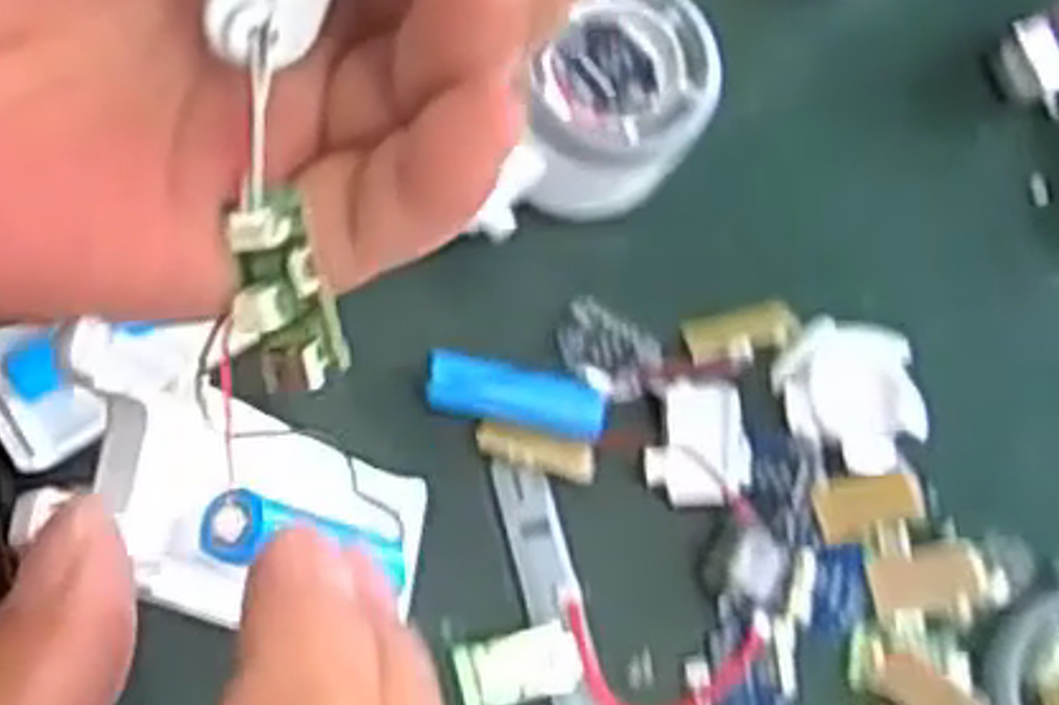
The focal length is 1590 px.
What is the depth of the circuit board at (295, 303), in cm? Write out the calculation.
Edges: (259, 192), (315, 394)
Actual size: about 3.3 cm
Size in the image = sqrt((315 - 259)^2 + (394 - 192)^2) = 210 px
Depth = focal length * actual size / size in the image = 1590 * 3.3 / 210 = 25.0 cm
